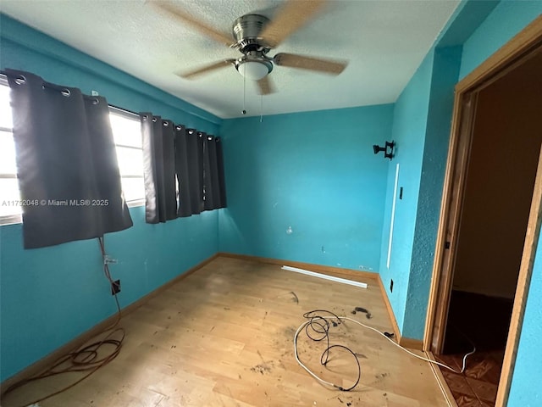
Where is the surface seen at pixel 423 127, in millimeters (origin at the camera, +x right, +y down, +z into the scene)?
(1101, -549, 1542)

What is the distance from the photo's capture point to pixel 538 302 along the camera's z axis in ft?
2.38

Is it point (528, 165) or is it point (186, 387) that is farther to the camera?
point (528, 165)

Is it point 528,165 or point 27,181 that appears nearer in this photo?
point 27,181

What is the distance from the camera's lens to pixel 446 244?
150 cm

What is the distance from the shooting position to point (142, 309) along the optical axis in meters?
2.17

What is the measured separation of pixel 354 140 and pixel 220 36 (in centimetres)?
208

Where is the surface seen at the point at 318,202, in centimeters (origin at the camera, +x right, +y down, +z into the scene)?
(68, -2, 305)

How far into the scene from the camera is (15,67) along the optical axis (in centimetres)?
130

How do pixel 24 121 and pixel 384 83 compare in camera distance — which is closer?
pixel 24 121

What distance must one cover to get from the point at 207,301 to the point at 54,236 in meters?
1.44

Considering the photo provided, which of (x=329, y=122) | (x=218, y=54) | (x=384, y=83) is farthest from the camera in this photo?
(x=329, y=122)

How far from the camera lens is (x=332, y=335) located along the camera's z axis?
1.84m

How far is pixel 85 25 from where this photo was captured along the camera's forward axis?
4.22ft

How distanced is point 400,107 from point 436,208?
1.36 metres

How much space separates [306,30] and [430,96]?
0.95 metres

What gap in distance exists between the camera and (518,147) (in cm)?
223

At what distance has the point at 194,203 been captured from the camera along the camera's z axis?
2719 millimetres

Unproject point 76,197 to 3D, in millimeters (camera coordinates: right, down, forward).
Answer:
(-1394, -46, 1527)

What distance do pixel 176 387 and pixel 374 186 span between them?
110 inches

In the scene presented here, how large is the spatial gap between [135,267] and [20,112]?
59.0 inches

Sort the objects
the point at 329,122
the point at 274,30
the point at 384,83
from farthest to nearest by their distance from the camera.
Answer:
the point at 329,122, the point at 384,83, the point at 274,30

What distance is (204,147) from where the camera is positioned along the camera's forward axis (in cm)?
287
